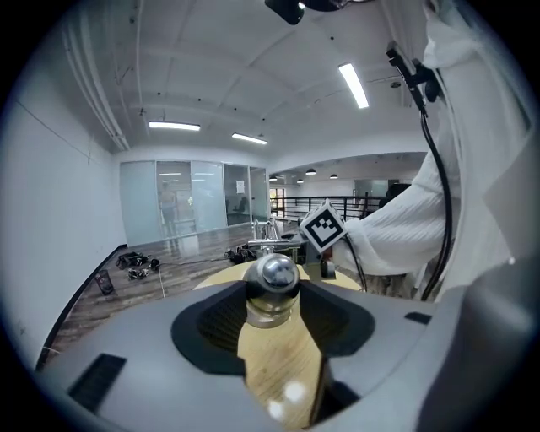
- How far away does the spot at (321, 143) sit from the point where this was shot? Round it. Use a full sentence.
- The spot at (321, 143) appears at a camera distance of 3.8 m.
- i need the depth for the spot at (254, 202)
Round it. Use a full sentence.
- Measured from the camera, the spot at (254, 202) is 5.6 m away.
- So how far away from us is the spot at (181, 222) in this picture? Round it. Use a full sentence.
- The photo places the spot at (181, 222) at a depth of 3.7 m.
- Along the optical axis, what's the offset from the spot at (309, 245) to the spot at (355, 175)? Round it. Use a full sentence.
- The depth gap between the spot at (309, 245) and the farther spot at (355, 175) is 6.2 m.
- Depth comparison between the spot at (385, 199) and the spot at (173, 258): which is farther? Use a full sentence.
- Comparing the spot at (173, 258) and the spot at (385, 199), the more distant object is the spot at (173, 258).
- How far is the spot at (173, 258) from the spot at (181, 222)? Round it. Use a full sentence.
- The actual distance between the spot at (173, 258) and the spot at (181, 222) is close to 2.0 m.
